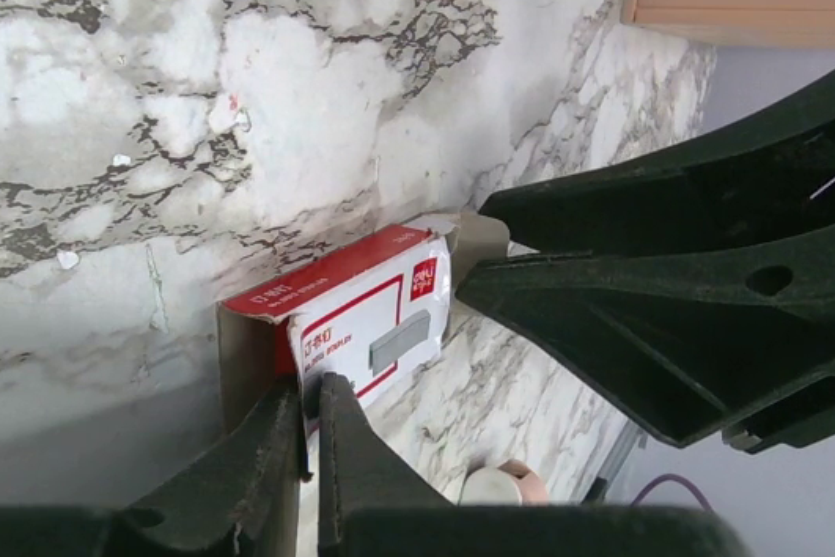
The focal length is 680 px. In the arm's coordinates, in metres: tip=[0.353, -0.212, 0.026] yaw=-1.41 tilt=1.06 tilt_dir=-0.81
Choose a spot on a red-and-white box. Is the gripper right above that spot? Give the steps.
Red-and-white box: pixel (349, 317)
Going straight down, the gripper lands at: (269, 375)
Error right in the image ≈ 0.009 m
Error up in the image ≈ 0.016 m
Image right, in the arm's axes = (cos(yaw), sin(yaw)) = (cos(-1.41), sin(-1.41)) = (0.160, -0.987)
Image up, in the arm's axes = (-sin(yaw), cos(yaw)) = (0.987, 0.160)
Move = error right · image right + error up · image up = 0.009 · (0.160, -0.987) + 0.016 · (0.987, 0.160) = (0.017, -0.006) m
New position = tip + move = (0.353, -0.212) + (0.017, -0.006) = (0.370, -0.218) m
Distance to move = √(0.017² + (-0.006)²) = 0.018 m
Lined up (within 0.02 m)? 0.018 < 0.02, so yes
